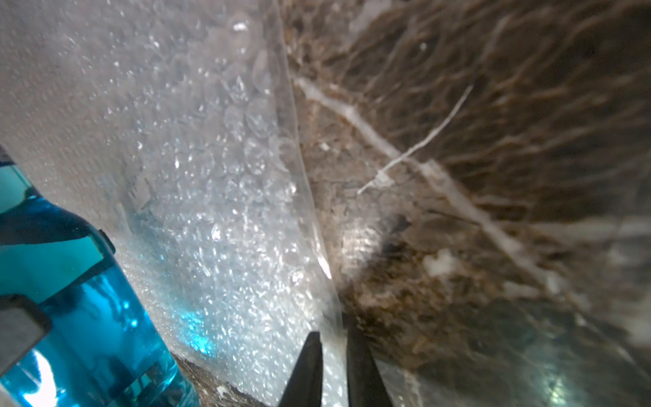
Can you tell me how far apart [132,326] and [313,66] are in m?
0.155

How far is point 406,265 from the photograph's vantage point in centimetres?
7.3

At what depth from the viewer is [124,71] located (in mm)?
105

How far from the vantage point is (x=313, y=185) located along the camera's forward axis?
7.8 centimetres

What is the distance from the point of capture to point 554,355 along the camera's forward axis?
61 mm

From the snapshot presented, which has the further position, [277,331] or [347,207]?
[277,331]

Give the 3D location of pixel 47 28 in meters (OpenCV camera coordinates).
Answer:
(-0.131, -0.077, 0.122)

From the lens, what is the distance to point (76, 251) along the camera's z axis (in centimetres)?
12.2

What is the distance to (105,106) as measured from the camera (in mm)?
123

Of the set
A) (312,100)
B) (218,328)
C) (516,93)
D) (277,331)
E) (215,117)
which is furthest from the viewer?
(218,328)

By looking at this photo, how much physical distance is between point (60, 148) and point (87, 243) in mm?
93

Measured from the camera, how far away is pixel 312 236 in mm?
87

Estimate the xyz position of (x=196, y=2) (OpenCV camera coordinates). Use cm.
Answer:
(-3.8, -5.5, 7.4)

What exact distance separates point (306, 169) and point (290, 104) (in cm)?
1.8

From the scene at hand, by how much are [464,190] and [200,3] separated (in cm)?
8.8

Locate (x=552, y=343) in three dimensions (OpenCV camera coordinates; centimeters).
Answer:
(5.6, 3.2, 6.0)

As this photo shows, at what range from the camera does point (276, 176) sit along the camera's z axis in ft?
0.279

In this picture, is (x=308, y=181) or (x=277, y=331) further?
(x=277, y=331)

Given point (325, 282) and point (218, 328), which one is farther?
point (218, 328)

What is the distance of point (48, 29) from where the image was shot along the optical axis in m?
0.122

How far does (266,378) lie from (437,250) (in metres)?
0.135

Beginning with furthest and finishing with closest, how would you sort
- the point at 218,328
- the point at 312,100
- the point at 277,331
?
1. the point at 218,328
2. the point at 277,331
3. the point at 312,100

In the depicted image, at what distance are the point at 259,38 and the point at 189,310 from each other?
0.539 feet
